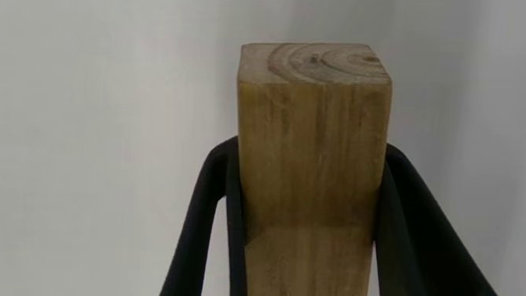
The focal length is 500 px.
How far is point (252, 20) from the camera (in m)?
0.17
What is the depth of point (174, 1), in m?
0.17
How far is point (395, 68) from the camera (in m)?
0.17
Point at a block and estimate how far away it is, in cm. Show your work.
Position in the image: (312, 122)
Opposite edges: (241, 181), (380, 181)
Apparent span = 380 - 241 = 139 px
True span ~ 3.0 cm
Depth = focal length * true span / apparent span = 500 * 3.0 / 139 = 10.8 cm
